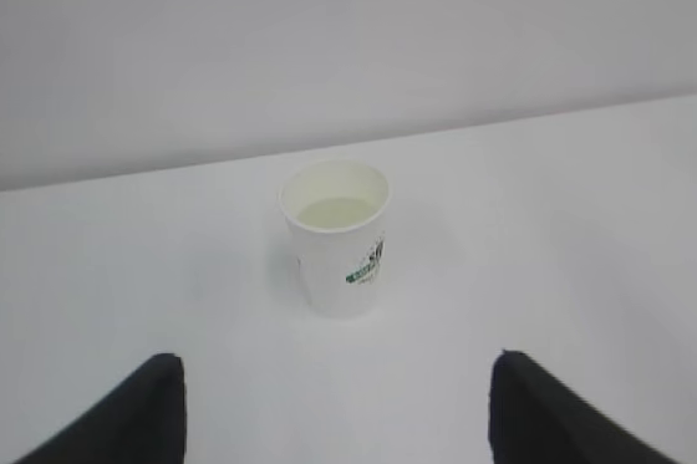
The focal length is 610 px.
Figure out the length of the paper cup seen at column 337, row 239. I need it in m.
about 0.127 m
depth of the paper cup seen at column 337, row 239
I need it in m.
about 0.418 m
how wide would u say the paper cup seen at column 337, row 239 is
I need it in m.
about 0.073 m
